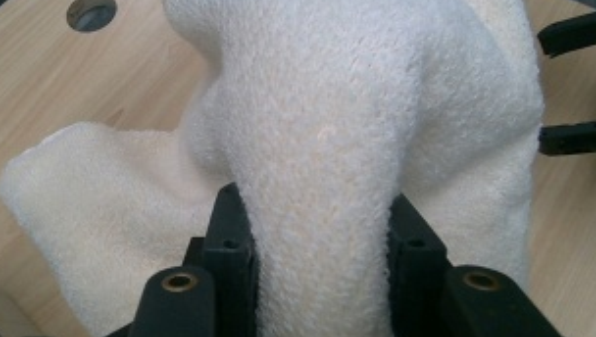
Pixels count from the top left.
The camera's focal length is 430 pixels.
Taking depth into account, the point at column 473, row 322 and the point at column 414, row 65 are 2.0 inches apart.
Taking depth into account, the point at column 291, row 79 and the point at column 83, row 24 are 15.4 inches apart.
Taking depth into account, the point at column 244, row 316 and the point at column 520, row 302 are 1.8 inches apart.
